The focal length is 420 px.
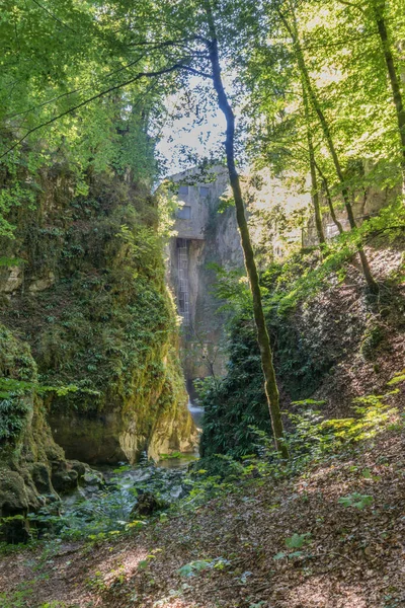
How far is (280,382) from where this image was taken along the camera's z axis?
11.9 m

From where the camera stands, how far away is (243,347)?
13242mm

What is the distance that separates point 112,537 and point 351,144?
8568mm

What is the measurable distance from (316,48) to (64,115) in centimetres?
439

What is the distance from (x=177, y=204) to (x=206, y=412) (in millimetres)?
12435

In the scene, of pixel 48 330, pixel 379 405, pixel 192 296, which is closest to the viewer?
pixel 379 405

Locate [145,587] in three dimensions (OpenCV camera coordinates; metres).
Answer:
(-0.51, 2.55, 3.80)

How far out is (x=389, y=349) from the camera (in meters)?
8.96

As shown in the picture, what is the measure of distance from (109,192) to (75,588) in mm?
16956

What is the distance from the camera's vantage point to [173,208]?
22688mm

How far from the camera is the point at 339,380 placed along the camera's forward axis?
980cm

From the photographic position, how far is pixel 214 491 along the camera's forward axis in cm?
695

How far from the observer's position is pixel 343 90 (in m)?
8.05

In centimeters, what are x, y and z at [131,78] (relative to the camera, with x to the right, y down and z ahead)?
(-113, -356, 668)

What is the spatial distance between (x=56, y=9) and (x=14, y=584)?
7.13 m

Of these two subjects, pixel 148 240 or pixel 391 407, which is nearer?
pixel 391 407

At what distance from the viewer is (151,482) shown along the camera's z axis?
31.6ft

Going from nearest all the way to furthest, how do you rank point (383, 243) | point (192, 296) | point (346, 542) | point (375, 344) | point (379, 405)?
point (346, 542), point (379, 405), point (375, 344), point (383, 243), point (192, 296)

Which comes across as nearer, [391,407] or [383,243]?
[391,407]

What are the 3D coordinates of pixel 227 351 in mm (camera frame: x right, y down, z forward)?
(823, 1562, 14008)

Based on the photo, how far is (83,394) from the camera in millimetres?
14484

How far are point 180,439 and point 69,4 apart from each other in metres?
20.0
